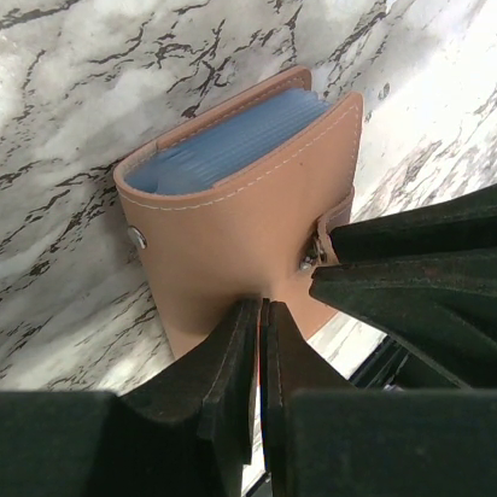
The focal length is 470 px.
[INFO] the card holder located at (241, 221) horizontal offset from tool tip (cm): left: 0.3
